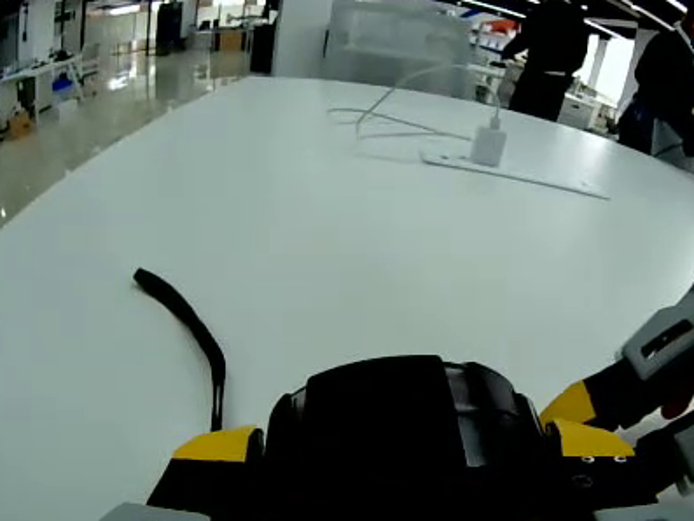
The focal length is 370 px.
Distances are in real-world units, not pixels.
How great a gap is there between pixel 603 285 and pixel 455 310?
0.157m

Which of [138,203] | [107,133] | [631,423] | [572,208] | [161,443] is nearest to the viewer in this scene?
[631,423]

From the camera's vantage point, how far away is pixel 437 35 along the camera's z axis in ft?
3.227

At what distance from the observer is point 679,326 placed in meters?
0.109

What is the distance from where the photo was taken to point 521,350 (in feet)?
0.674

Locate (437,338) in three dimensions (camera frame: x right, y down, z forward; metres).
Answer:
(0.053, 0.047, 0.212)

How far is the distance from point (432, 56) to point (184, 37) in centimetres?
540.1

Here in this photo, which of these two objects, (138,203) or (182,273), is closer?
(182,273)

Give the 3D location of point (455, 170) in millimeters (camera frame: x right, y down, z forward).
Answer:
(136, -116, 449)

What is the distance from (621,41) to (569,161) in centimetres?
623.8

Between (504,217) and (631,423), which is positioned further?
(504,217)

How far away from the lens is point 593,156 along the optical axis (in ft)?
2.200

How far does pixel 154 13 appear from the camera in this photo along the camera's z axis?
4218 mm

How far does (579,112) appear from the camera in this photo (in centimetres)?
275.2

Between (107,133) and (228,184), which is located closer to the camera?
(228,184)

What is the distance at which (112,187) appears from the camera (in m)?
0.339

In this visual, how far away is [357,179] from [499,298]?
0.680ft

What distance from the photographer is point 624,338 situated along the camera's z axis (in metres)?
0.214

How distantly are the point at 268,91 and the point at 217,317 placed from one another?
0.693m

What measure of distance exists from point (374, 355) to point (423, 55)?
42.41 inches

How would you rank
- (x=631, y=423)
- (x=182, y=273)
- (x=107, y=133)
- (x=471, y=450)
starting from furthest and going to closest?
(x=107, y=133), (x=182, y=273), (x=631, y=423), (x=471, y=450)

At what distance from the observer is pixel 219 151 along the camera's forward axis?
0.429 metres

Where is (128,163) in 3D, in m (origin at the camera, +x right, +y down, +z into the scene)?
(-0.277, -0.116, 0.391)
